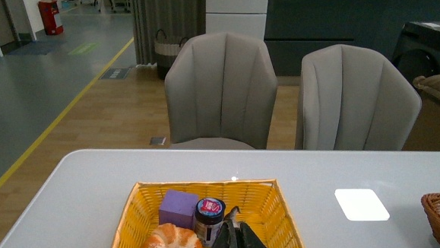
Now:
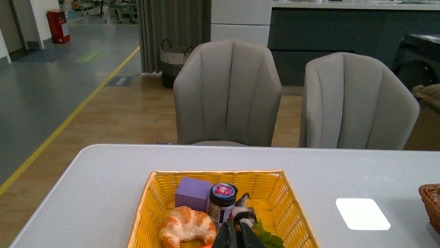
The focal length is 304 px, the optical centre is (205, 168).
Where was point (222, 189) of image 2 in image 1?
[208, 205]
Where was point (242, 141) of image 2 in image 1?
[237, 139]
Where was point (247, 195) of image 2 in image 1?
[237, 208]
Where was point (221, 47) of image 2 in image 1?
[214, 40]
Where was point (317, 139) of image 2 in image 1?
[314, 137]
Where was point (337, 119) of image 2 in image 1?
[335, 116]
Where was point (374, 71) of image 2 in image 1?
[373, 64]
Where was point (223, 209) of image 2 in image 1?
[209, 227]
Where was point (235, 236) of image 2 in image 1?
on the gripper
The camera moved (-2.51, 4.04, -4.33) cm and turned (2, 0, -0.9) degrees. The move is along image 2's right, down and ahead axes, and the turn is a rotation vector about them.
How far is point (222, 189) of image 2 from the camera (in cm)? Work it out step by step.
Match in image 1: (208, 205)
Lens distortion: small
Corrected for the turn = (208, 205) rotated by (-2, 0, 0.9) degrees = (207, 216)
Disparity in y = 216 - 189 = 27 px
Pixels from centre = 216 - 168 = 48 px
Depth = (focal length * move down - pixels from centre * move ahead) / disparity = (304 * 4.04 - 48 * (-4.33)) / 27 = (1228.16 - (-207.84)) / 27 = 1436 / 27 = 53.2 cm
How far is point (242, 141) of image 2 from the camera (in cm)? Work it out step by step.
Match in image 1: (237, 139)
Lens distortion: small
Corrected for the turn = (237, 139) rotated by (-2, 0, 0.9) degrees = (237, 150)
Disparity in y = 150 - 141 = 9 px, too small to triangulate
Depth ~ 124.9 cm
